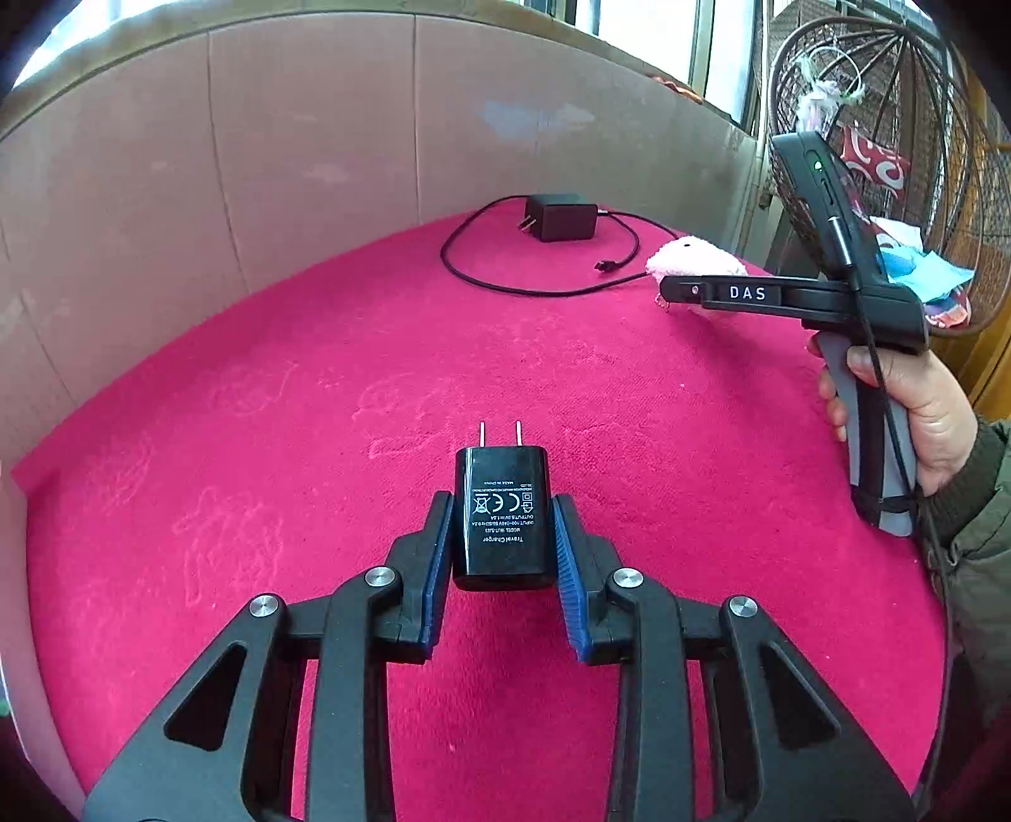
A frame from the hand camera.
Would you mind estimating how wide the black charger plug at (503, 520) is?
about 2.8 centimeters

